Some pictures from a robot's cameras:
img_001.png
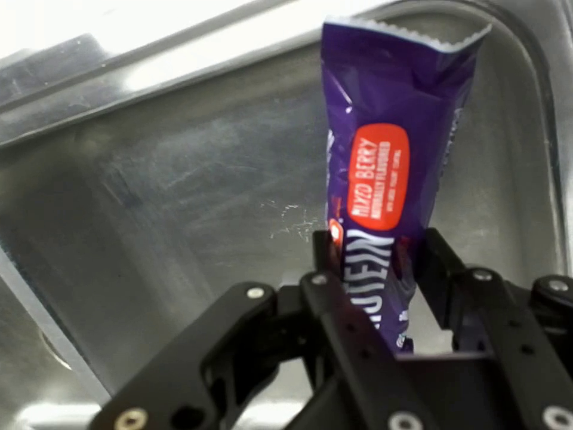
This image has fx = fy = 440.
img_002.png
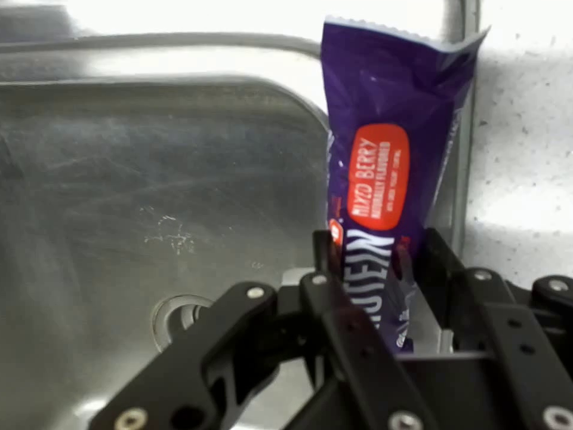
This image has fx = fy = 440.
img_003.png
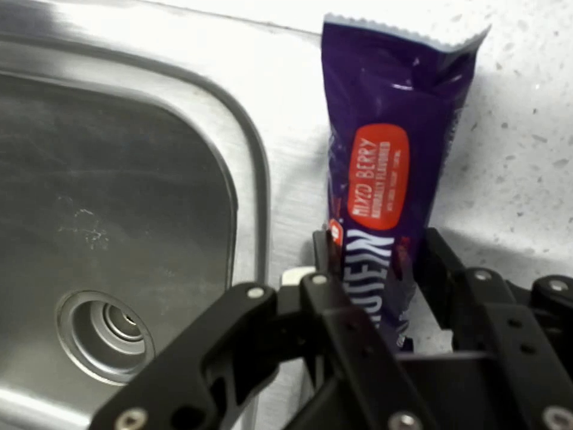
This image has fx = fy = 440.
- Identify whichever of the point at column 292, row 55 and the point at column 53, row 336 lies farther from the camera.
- The point at column 53, row 336
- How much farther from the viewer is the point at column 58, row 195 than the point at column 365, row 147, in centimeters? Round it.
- 25 centimetres
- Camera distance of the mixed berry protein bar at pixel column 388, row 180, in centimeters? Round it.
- 14 centimetres
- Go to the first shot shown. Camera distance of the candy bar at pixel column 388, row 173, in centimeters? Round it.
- 13 centimetres
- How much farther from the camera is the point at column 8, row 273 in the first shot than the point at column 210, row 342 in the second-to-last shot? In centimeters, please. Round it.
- 22 centimetres
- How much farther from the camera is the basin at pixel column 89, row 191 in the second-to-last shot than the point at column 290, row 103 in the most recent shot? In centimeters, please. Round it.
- 23 centimetres
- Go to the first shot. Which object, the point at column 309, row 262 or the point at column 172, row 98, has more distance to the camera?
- The point at column 309, row 262
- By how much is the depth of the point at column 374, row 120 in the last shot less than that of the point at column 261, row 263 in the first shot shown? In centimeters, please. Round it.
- 30 centimetres
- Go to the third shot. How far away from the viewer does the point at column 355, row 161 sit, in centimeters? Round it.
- 14 centimetres
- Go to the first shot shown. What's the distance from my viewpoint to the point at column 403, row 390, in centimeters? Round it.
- 8 centimetres
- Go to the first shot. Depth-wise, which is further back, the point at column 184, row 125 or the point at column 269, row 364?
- The point at column 184, row 125
